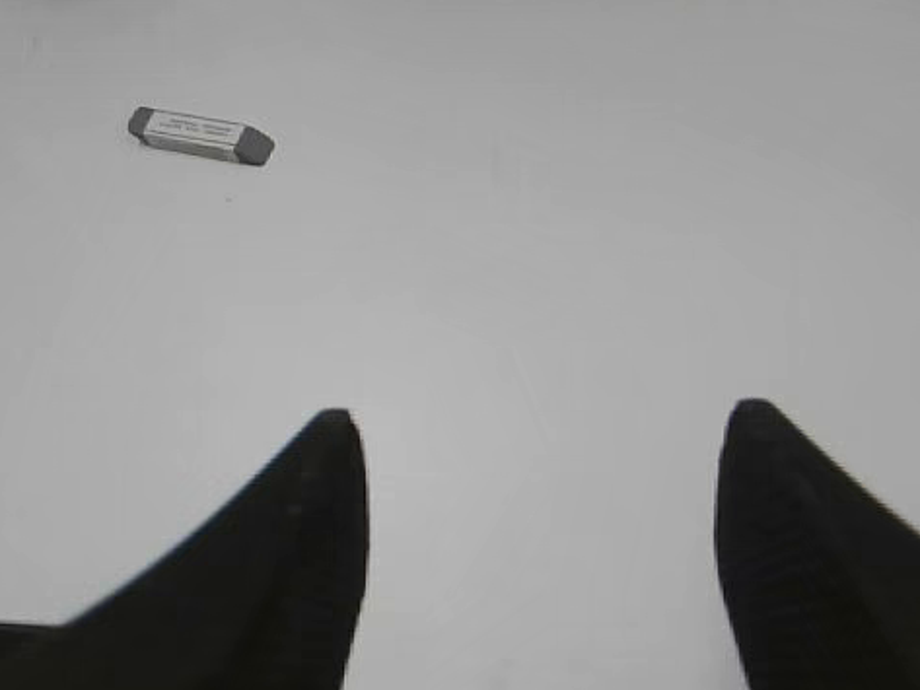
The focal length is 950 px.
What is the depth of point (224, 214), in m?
0.429
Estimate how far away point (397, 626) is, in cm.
33.7
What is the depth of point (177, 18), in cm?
49.3
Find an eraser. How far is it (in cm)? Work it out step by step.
Pixel: (164, 131)
Opposite edges: (129, 123), (272, 149)
Size in the image = √((272 - 129)² + (149 - 123)²) = 145 px
Actual size ≈ 6.7 cm
Distance = focal length · actual size / size in the image = 950 · 6.7 / 145 = 43.9 cm
